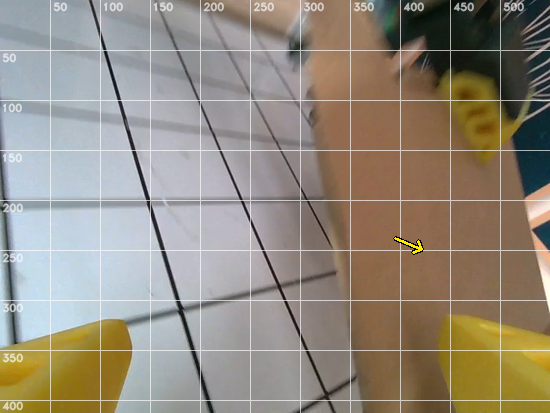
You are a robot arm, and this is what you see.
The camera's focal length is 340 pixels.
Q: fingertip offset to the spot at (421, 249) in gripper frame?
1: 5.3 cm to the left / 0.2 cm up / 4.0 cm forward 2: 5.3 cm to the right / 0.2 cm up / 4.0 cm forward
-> 2
